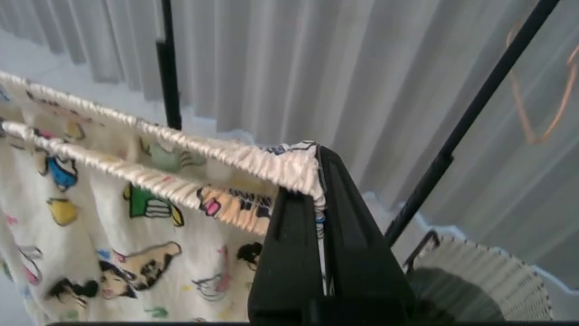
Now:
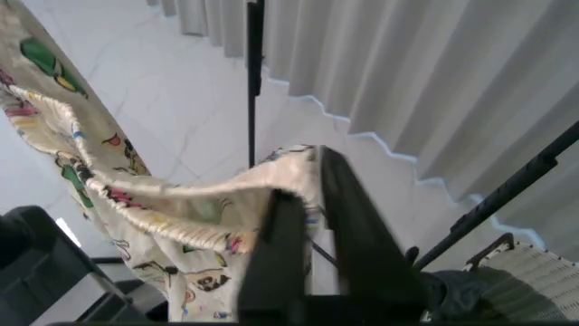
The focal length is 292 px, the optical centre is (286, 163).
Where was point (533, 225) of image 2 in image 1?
[454, 221]
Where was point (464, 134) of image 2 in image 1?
[383, 148]
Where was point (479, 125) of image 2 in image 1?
[393, 138]
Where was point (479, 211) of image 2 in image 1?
[403, 214]
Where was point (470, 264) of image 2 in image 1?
[407, 265]
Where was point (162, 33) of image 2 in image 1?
[71, 80]
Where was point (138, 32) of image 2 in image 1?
[42, 81]
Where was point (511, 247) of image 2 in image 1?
[437, 244]
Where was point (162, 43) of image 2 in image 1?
[72, 91]
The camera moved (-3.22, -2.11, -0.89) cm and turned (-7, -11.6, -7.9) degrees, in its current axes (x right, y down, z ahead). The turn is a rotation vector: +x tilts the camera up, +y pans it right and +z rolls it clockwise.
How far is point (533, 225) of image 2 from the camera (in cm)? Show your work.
In image 1: (454, 221)
Lens distortion: small
With the camera's turn undone = (454, 221) rotated by (7, 11.6, 7.9) degrees = (530, 220)
Shift in y = 220 - 225 = -5 px, too small to triangulate
Depth by eye ≈ 121.2 cm
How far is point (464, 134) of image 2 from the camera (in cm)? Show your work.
In image 1: (383, 148)
Lens distortion: small
With the camera's turn undone = (383, 148) rotated by (7, 11.6, 7.9) degrees = (460, 128)
Shift in y = 128 - 134 = -6 px, too small to triangulate
Depth by eye ≈ 115.5 cm
